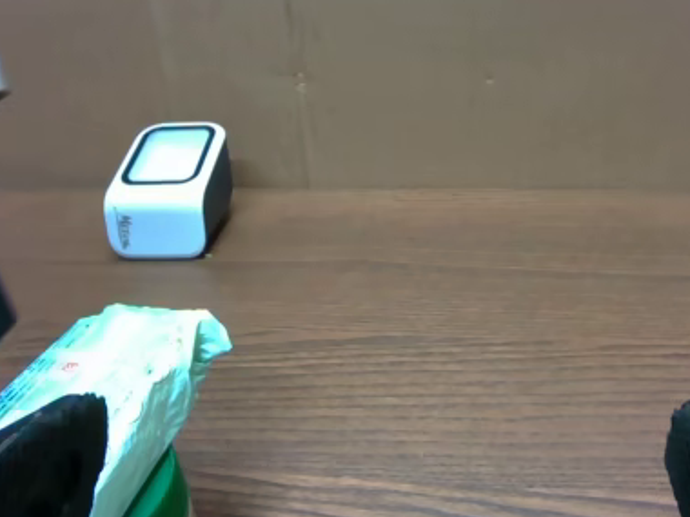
How far from the tips of my gripper is the green-lidded jar?
A) 7.4 centimetres
B) 31.9 centimetres
C) 15.4 centimetres
Answer:
C)
